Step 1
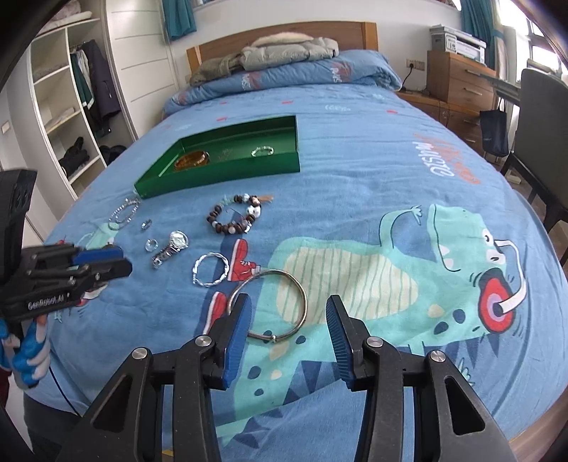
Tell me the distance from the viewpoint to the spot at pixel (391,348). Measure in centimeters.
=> 6.9 cm
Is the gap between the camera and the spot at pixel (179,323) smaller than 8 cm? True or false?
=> false
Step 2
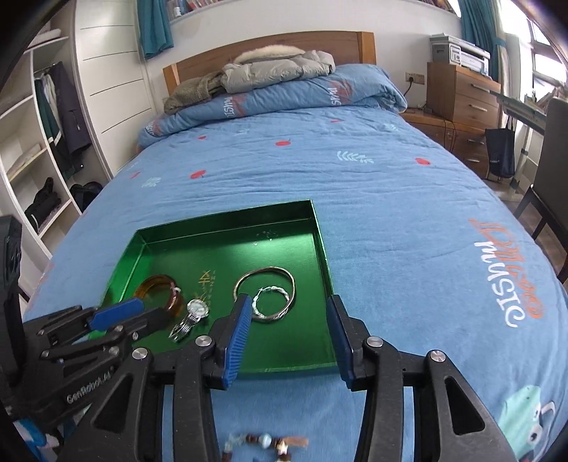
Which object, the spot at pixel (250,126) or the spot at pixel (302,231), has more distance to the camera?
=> the spot at pixel (250,126)
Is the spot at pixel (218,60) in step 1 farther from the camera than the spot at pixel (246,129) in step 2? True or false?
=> true
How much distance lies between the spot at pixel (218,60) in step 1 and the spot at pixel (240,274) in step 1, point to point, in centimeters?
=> 154.7 cm
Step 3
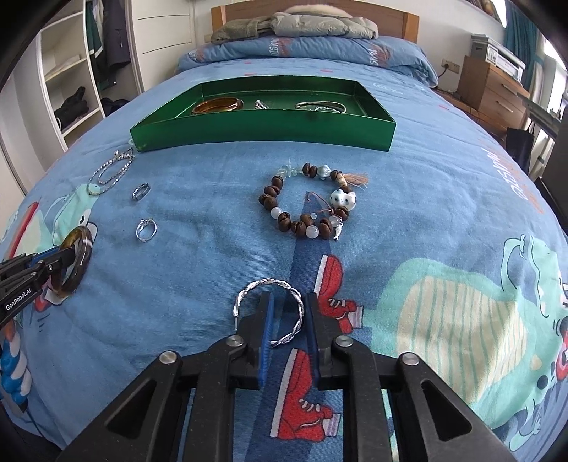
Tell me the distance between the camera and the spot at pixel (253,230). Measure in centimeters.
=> 13.4 cm
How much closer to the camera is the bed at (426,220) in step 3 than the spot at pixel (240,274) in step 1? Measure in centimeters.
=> 6.7 cm
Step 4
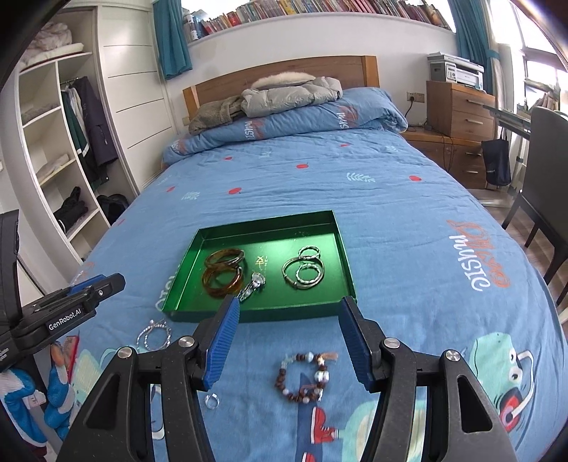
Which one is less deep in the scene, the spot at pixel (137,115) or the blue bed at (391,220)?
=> the blue bed at (391,220)
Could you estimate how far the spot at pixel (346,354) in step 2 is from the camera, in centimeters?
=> 7.3 cm
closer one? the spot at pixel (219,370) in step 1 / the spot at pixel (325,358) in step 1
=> the spot at pixel (219,370) in step 1
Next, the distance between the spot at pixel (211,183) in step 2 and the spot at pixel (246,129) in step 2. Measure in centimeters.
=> 43.1 cm
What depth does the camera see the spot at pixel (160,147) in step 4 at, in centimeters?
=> 145.4 cm
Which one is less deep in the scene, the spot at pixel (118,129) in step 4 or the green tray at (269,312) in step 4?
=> the green tray at (269,312) in step 4
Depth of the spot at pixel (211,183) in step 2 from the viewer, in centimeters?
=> 45.3 cm
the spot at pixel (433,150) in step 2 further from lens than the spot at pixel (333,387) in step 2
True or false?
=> true
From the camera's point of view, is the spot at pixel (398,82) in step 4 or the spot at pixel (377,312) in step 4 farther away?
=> the spot at pixel (398,82) in step 4
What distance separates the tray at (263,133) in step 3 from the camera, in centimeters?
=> 19.5 cm
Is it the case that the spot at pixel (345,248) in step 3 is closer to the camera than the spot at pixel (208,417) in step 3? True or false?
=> false
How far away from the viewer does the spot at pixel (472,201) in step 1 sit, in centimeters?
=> 22.4 cm
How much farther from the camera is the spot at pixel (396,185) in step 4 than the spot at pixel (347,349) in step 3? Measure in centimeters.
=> 48.0 cm
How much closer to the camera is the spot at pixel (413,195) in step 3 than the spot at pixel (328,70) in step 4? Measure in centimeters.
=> 106.7 cm
